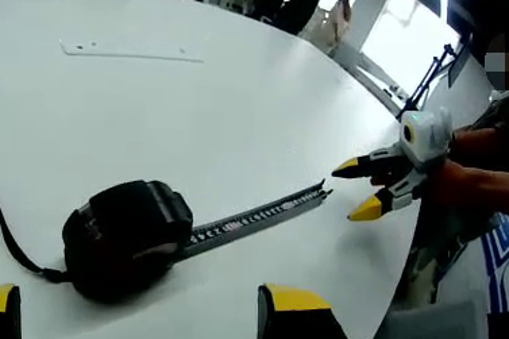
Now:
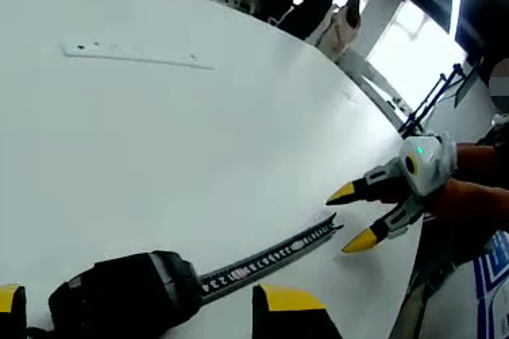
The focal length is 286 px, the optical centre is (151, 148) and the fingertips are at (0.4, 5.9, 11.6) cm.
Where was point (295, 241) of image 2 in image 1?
[285, 201]
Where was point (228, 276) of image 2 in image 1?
[223, 227]
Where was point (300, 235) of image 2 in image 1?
[290, 197]
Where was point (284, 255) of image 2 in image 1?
[275, 213]
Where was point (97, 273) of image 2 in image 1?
[104, 199]
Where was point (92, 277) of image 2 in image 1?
[99, 203]
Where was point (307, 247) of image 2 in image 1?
[297, 208]
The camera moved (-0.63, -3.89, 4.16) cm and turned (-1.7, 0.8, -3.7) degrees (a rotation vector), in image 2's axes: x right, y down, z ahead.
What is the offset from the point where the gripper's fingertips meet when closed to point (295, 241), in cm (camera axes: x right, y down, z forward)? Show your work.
Match in image 1: (285, 201)
Lens distortion: too large to triangulate
Estimated depth ≈ 28.2 cm
Right of the camera ≈ 16.3 cm
Down from the camera ≈ 10.5 cm
Offset = (right, down, depth) − fingertips = (16.3, 10.5, 28.2) − (0.4, 5.9, 11.6) = (15.9, 4.6, 16.6) cm
Is that point where the fingertips would close? no
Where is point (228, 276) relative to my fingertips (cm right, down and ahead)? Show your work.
Match in image 1: (223, 227)
Lens distortion: too large to triangulate
Estimated depth ≈ 22.7 cm
Right of the camera ≈ 6.8 cm
Down from the camera ≈ 11.2 cm
Offset = (right, down, depth) − fingertips = (6.8, 11.2, 22.7) − (0.4, 5.9, 11.6) = (6.4, 5.3, 11.1) cm
Is that point where the fingertips would close? no
